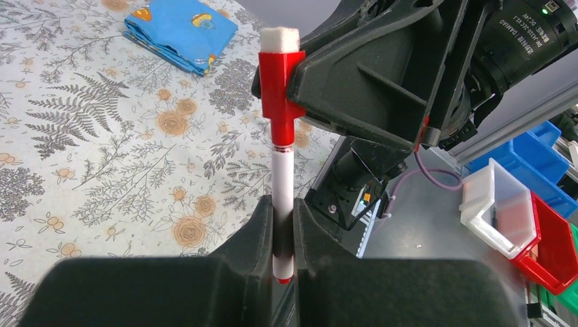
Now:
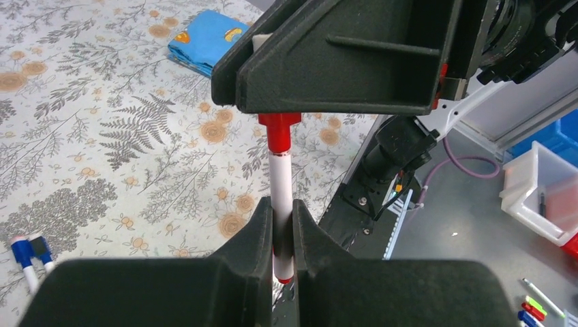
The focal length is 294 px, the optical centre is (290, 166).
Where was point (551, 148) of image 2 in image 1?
[505, 165]
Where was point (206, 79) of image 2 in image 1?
[167, 64]
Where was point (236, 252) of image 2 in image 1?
on the gripper
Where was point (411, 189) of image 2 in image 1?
[379, 199]
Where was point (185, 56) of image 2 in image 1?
[144, 36]
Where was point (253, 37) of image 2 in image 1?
moved
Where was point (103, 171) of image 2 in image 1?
[27, 159]
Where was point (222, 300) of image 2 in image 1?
on the gripper
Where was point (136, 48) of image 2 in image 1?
[84, 18]
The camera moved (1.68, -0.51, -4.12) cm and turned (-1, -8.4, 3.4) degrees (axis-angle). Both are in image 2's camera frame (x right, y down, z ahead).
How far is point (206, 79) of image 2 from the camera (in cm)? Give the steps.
Match in image 1: (167, 64)
Lens distortion: small
Corrected for the turn = (167, 64) rotated by (1, 8.4, -3.4) degrees = (209, 69)
Shift in y = 69 - 79 = -10 px
Pixels from centre = 69 - 166 = -97 px
Depth = (focal length · move down - pixels from centre · move ahead) / shift = (294 · (-0.51) - (-97) · (-4.12)) / (-10) = (-149.94 - 399.64) / (-10) = -549.58 / (-10) = 55.0 cm
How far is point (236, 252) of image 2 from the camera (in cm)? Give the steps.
Match in image 1: it moves with the camera, so can't triangulate
Depth by eye ≈ 8.1 cm
